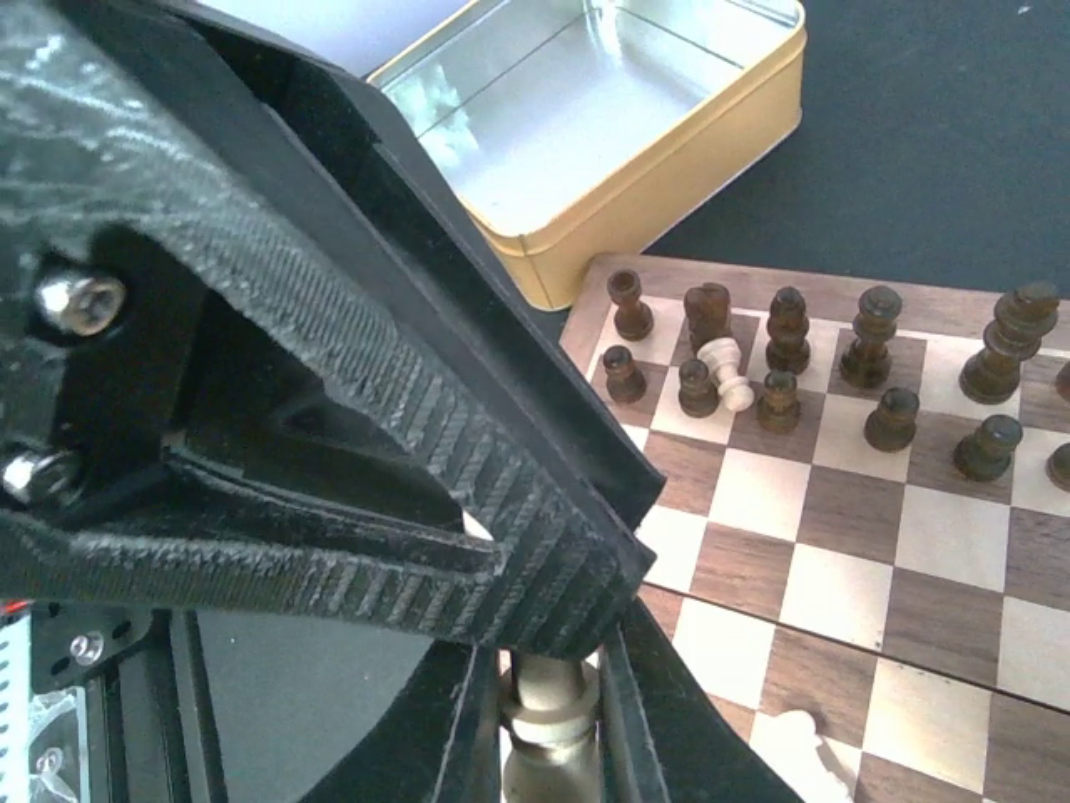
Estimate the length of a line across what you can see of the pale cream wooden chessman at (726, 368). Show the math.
Actual span ~ 2.8 cm
Edge pixels: (712, 342), (748, 406)
Span in pixels = sqrt((748 - 712)**2 + (406 - 342)**2) = 73 px
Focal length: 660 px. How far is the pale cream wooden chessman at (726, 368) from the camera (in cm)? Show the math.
Depth = focal length * actual span / span in pixels = 660 * 2.8 / 73 = 25.3 cm
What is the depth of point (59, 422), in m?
0.067
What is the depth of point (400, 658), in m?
0.271
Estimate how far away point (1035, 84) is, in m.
0.311
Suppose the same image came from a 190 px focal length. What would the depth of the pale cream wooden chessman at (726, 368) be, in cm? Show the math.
Depth = focal length * actual span / span in pixels = 190 * 2.8 / 73 = 7.3 cm
